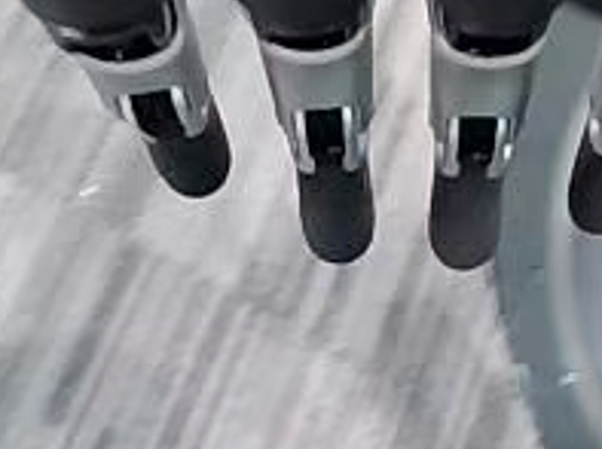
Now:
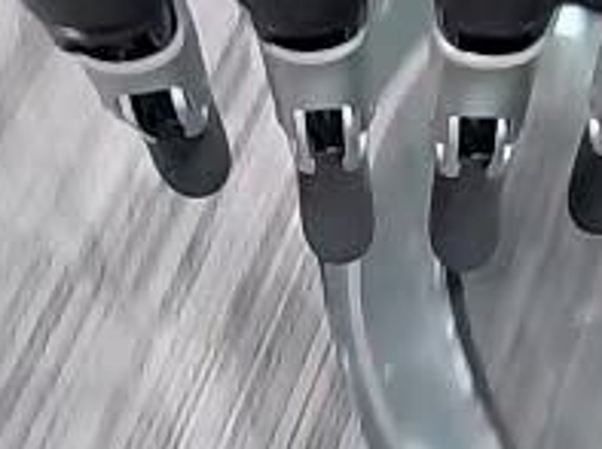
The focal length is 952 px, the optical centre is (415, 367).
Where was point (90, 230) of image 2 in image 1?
[246, 258]
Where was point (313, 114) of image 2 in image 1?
on the gripper
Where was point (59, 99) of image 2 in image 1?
hidden
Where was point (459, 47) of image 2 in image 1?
on the gripper
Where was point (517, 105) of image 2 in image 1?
on the gripper
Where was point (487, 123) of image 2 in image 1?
on the gripper
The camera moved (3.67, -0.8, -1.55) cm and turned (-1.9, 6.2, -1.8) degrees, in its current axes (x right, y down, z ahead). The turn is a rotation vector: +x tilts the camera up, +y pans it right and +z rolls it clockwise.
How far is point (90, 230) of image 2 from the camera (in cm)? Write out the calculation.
Same point in image 1: (246, 258)
Lens distortion: small
With the camera's turn undone = (246, 258) rotated by (1.9, -6.2, 1.8) degrees = (140, 216)
Parallax in x = 140 - 90 = 50 px
Pixels from centre = 140 - 415 = -275 px
Depth = (focal length * move right - pixels from centre * move ahead) / parallax = (952 * 3.67 - (-275) * (-1.55)) / 50 = (3493.84 - 426.25) / 50 = 3067.59 / 50 = 61.4 cm
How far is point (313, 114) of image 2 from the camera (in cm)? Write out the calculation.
Same point in image 1: it moves with the camera, so can't triangulate
Depth ~ 14.9 cm
